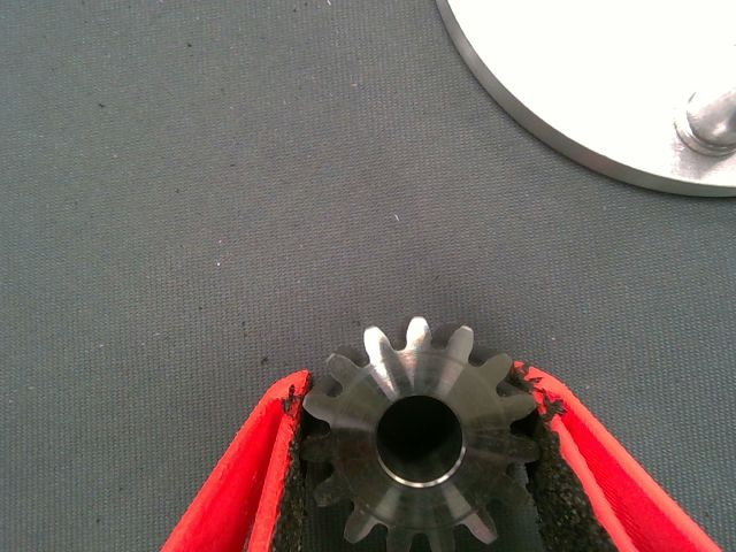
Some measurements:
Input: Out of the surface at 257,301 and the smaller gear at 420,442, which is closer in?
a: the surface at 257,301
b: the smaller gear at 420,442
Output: b
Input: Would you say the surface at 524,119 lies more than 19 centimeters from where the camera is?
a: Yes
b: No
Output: b
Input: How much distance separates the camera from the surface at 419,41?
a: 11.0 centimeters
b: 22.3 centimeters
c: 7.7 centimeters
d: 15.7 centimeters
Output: a
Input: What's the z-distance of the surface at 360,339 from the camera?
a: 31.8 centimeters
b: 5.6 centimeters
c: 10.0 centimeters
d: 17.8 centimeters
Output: c
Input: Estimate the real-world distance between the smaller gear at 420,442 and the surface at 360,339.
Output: 2.8 centimeters
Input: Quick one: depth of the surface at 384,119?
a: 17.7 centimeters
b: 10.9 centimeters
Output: b
